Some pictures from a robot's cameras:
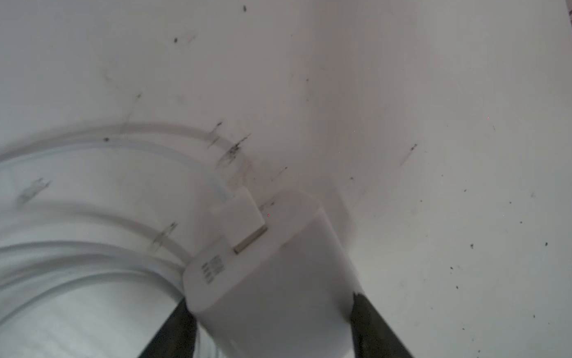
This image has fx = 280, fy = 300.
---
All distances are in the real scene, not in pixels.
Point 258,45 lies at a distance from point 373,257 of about 10.7 cm.
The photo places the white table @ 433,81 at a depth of 13.9 cm.
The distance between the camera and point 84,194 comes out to 8.5 cm.
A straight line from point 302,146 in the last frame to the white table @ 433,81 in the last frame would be 7.9 cm long.
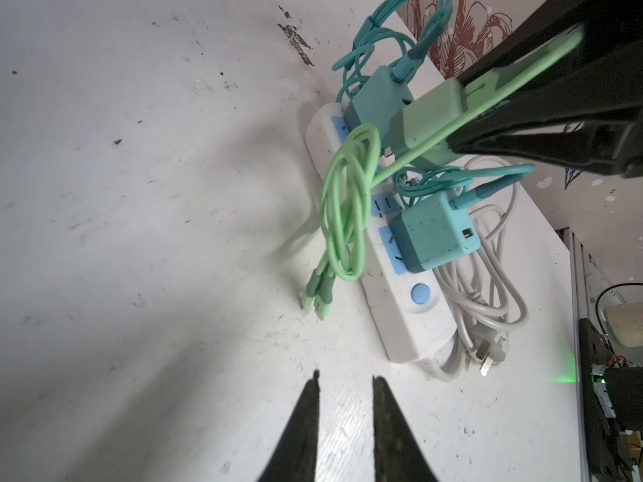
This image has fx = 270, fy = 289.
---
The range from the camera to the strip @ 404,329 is 17.0 cm.
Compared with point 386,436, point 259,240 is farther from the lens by 10.3 cm.
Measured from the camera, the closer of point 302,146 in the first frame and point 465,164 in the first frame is point 302,146 in the first frame.
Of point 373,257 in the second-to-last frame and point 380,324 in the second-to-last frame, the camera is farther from point 373,257 in the second-to-last frame.
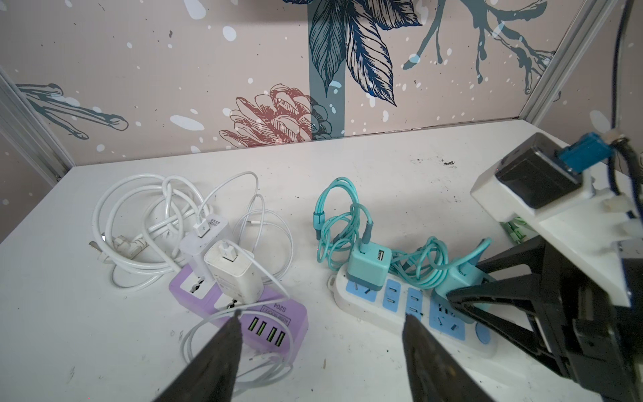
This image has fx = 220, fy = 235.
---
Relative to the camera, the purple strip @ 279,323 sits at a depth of 22.4 cm.
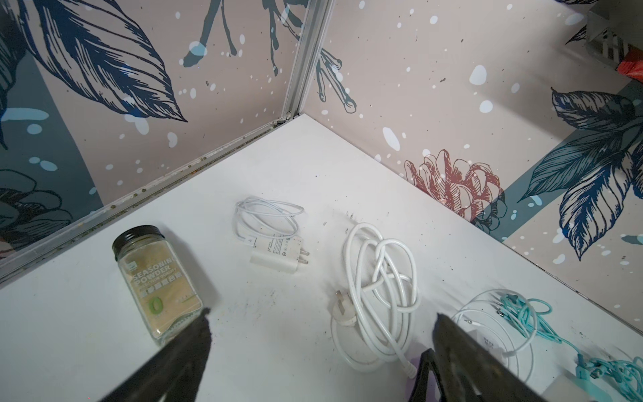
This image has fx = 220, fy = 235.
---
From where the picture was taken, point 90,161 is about 27.5 cm away.
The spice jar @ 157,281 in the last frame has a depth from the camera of 20.4 cm.
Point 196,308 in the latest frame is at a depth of 20.5 cm.
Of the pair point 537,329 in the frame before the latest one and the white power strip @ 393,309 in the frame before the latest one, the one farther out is the white power strip @ 393,309 in the frame before the latest one.
